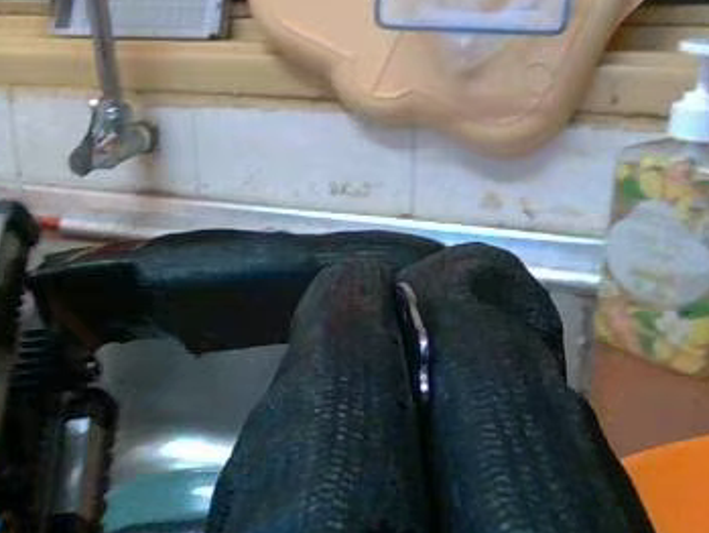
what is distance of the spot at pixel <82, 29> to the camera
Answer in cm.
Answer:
71.0
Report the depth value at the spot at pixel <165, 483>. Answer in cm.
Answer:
47.0
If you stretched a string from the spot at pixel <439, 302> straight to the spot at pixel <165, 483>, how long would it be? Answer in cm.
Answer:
42.1
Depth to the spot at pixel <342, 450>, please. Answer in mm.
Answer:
62
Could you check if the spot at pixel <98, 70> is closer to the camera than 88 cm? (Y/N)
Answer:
Y
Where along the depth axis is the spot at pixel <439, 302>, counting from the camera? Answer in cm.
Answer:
8.3
